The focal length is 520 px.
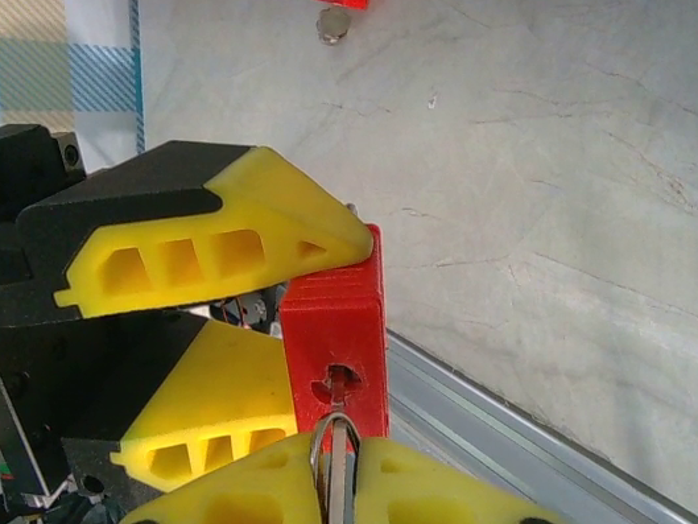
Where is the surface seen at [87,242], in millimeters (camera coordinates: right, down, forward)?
(-52, -4, 100)

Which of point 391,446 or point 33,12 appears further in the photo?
point 33,12

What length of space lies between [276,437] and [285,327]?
0.144 feet

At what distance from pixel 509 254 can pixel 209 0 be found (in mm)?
408

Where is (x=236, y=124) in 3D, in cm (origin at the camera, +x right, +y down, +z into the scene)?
(-11.1, -13.6, 51.0)

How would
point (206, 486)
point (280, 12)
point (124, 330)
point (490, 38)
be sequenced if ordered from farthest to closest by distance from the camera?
point (280, 12)
point (490, 38)
point (124, 330)
point (206, 486)

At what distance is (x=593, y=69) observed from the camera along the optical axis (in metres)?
0.25

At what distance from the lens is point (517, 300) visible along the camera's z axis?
299mm

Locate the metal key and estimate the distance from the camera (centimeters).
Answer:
(334, 446), 8.3 centimeters

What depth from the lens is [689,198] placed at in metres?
0.23

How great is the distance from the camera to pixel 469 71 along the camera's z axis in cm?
29.9

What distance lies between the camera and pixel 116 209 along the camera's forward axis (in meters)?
0.10

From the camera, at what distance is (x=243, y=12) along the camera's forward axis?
469 millimetres

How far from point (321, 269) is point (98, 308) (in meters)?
0.05

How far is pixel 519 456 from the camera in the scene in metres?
0.32

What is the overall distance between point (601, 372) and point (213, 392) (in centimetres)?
21.4

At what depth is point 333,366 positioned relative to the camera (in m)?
0.11

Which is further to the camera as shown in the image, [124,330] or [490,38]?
[490,38]
